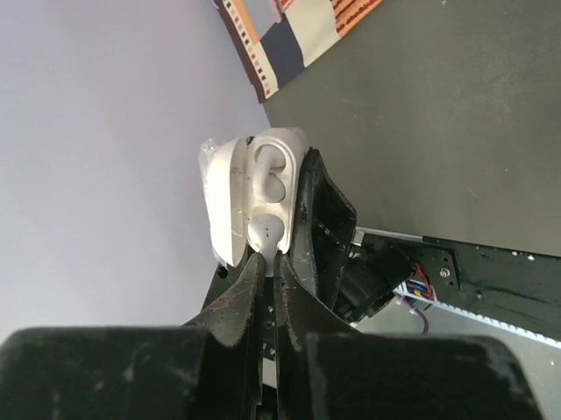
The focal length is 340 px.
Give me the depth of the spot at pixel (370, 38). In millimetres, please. roughly 424 millimetres
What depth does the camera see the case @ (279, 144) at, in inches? roughly 5.8 inches
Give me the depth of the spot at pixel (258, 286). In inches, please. roughly 4.1 inches
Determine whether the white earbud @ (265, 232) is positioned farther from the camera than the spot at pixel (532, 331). no
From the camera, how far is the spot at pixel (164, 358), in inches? roughly 1.3 inches
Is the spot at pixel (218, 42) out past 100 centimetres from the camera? no
